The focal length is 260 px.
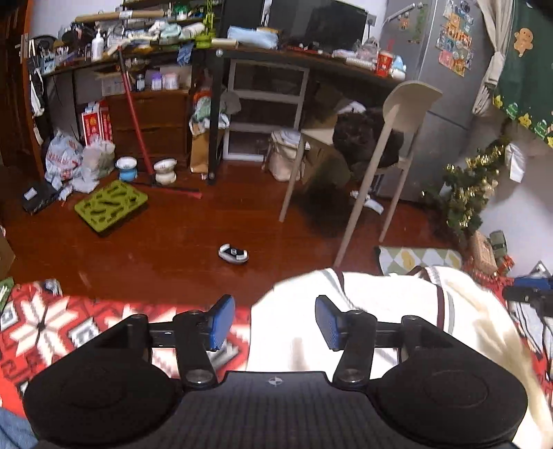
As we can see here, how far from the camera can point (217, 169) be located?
1443 millimetres

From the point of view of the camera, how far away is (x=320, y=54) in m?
1.167

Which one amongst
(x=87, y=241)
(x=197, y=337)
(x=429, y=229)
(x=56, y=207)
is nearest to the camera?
(x=197, y=337)

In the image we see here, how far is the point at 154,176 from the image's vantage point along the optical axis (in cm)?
128.0

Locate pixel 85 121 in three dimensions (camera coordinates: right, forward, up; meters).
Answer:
(-1.168, 1.127, 0.735)

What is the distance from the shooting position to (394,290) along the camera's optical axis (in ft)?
0.947

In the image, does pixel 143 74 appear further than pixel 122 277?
Yes

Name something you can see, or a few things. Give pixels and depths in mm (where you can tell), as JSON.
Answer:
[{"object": "green tray", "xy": [110, 204], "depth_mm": 1000}, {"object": "white sweater", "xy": [392, 299], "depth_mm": 278}, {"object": "red cloth", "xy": [52, 321]}]

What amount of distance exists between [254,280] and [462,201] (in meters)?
1.176

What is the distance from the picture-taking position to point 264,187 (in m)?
1.373

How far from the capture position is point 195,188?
4.191 ft

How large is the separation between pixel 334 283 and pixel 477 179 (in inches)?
53.67

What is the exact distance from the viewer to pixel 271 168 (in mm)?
1470

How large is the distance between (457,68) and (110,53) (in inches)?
72.69

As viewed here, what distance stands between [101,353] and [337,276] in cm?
26.3

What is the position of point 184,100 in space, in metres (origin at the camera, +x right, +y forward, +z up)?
(-0.469, 1.115, 0.720)

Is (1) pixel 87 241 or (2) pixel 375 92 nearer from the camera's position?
(1) pixel 87 241

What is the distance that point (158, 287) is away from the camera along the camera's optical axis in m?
0.818
